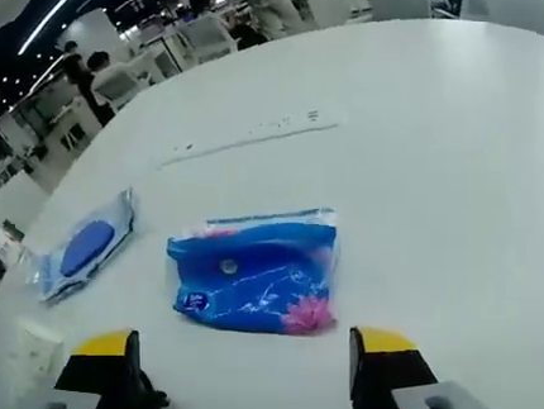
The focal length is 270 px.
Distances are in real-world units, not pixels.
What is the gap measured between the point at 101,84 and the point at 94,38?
3.384m

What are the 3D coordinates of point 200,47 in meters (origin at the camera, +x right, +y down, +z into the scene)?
(-0.616, -1.466, 2.104)

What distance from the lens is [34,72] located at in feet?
10.861

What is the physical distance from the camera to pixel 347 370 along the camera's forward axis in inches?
5.66

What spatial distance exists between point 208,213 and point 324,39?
61.6cm

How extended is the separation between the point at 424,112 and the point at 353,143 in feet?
0.394

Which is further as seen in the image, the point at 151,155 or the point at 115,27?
the point at 115,27

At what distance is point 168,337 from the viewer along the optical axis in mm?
195

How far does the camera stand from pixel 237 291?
0.627 ft

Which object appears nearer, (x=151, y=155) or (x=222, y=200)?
(x=222, y=200)

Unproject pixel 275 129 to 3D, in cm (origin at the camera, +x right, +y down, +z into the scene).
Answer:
(0.6, -10.3, 36.1)

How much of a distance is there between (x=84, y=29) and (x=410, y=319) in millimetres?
6144

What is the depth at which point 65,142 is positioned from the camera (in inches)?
152.77

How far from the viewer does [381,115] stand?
1.027 feet

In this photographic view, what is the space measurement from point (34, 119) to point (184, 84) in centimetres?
527.8

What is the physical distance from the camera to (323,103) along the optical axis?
376 millimetres

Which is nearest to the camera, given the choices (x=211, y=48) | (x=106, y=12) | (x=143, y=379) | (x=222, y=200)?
(x=143, y=379)

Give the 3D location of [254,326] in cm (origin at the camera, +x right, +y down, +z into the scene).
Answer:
(-1.1, 8.7, 17.8)

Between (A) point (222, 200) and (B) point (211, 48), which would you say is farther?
(B) point (211, 48)

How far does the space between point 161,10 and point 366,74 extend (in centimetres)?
334.6

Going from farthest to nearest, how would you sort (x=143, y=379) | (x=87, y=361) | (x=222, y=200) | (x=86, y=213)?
(x=86, y=213) → (x=222, y=200) → (x=143, y=379) → (x=87, y=361)

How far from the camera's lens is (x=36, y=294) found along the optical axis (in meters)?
0.293

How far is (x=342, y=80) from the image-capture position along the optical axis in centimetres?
41.3
